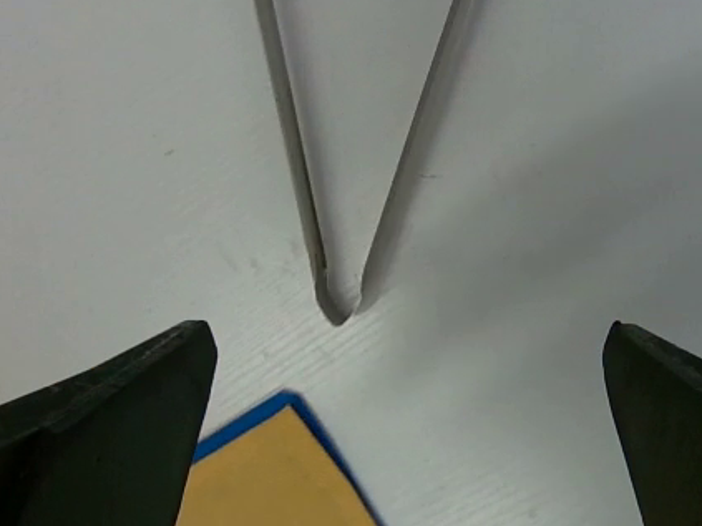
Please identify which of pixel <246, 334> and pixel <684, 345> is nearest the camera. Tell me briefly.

Pixel <684, 345> is closest.

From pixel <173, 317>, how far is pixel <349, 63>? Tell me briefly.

roughly 14.3cm

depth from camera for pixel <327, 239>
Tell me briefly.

29.8cm, roughly.

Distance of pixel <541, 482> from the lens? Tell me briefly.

It's about 28.1cm away.

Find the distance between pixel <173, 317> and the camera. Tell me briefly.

It's roughly 31.4cm from the lens.

